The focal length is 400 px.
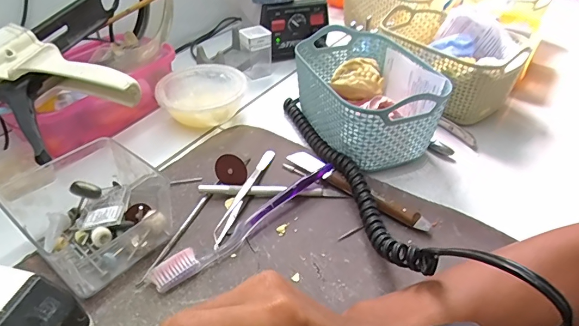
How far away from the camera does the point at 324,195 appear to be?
38.1cm

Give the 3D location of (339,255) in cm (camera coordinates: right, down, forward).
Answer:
(4.1, 7.6, 33.1)

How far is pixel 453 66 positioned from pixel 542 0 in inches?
11.20

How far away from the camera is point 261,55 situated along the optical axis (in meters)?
0.582

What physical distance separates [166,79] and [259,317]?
1.190ft

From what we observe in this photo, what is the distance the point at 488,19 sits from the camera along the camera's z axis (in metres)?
0.472

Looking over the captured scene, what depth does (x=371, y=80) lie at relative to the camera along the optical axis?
18.10 inches

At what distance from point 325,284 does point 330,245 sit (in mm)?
39

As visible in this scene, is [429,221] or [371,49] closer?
[429,221]

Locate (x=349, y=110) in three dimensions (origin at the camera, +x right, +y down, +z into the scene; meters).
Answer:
(0.054, -0.047, 0.362)

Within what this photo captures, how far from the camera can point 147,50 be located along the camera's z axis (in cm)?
45.4

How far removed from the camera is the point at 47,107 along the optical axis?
395 mm

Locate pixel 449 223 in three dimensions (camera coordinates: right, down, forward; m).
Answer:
(0.140, 0.053, 0.352)

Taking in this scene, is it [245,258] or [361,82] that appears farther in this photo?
[361,82]

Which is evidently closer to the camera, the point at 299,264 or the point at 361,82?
the point at 299,264

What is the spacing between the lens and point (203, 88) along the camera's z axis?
471 millimetres

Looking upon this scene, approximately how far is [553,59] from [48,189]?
0.759 m

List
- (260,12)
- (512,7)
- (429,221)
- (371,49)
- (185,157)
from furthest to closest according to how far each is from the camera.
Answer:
1. (512,7)
2. (260,12)
3. (371,49)
4. (185,157)
5. (429,221)

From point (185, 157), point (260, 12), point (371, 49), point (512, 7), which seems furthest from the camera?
point (512, 7)

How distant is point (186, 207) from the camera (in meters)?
0.369

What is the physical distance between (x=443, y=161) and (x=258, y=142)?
7.86 inches

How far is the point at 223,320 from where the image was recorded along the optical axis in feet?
0.574

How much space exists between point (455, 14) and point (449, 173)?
22.3 centimetres
